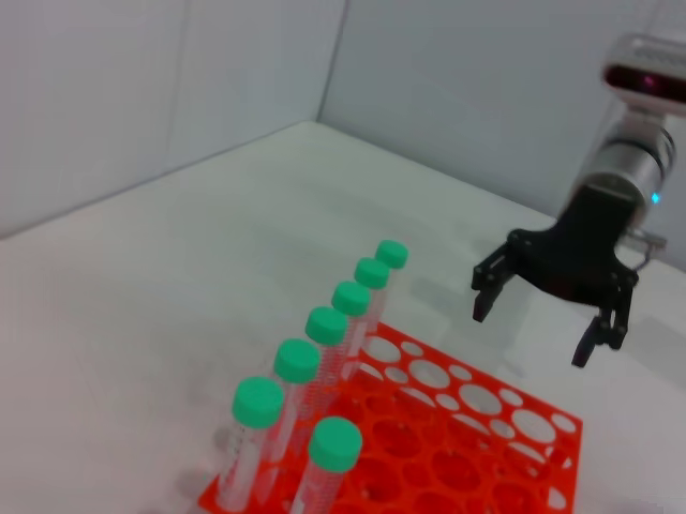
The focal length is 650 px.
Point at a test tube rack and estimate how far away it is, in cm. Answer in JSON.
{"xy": [461, 443], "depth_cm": 38.8}
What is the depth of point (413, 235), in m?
0.74
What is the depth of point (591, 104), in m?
0.85
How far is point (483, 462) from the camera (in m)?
0.37
